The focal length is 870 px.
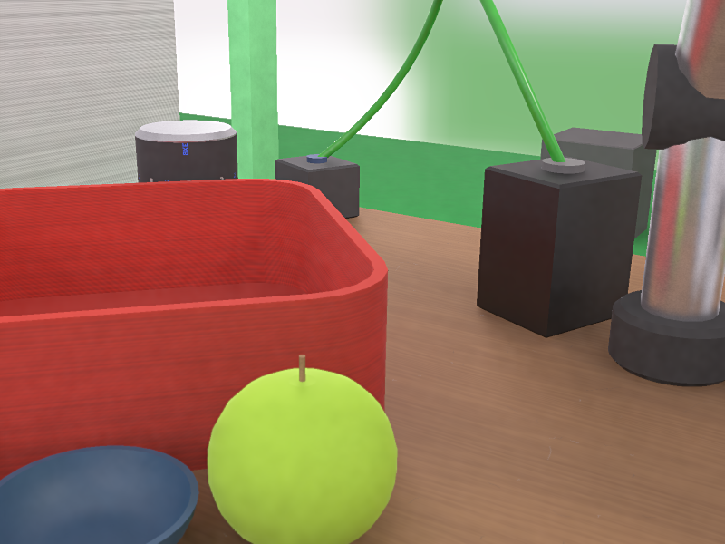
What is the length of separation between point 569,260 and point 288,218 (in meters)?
0.198

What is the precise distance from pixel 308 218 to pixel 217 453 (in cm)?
29.0

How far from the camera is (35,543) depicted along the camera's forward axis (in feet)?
1.108

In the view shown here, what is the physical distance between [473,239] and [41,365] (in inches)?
18.34

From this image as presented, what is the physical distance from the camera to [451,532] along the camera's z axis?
35.6 cm

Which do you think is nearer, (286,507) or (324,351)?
(286,507)

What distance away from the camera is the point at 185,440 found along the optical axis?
392 millimetres

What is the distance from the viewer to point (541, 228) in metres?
0.537

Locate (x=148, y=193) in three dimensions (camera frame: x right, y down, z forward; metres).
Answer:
(-0.148, -0.054, 0.597)

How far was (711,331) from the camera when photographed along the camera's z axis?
0.478m

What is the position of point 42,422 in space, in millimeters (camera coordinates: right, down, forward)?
(-138, 65, 372)

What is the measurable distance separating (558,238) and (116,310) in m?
0.280

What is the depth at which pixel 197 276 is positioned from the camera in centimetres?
62.5

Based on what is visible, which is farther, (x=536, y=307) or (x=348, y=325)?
(x=536, y=307)

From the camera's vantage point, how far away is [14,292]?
23.40 inches

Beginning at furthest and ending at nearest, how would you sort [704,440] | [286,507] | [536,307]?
[536,307]
[704,440]
[286,507]

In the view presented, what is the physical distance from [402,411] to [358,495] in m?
0.144

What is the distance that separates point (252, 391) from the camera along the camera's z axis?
0.332 metres

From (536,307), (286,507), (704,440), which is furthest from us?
(536,307)

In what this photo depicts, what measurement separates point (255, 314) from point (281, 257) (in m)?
0.247

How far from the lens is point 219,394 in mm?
390

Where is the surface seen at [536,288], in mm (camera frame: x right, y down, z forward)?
(110, 11, 550)
